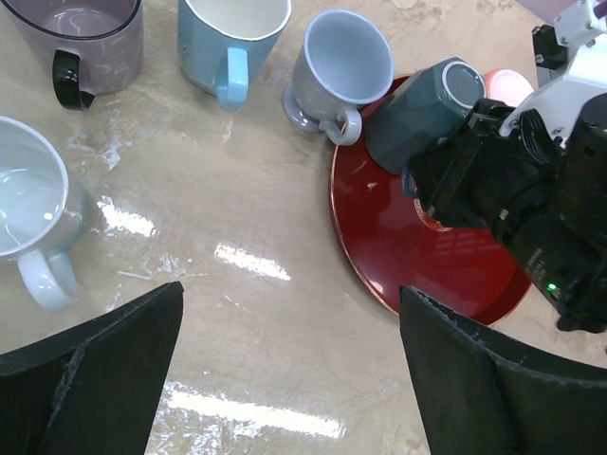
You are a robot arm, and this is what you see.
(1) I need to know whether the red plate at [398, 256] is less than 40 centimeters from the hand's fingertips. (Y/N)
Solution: Y
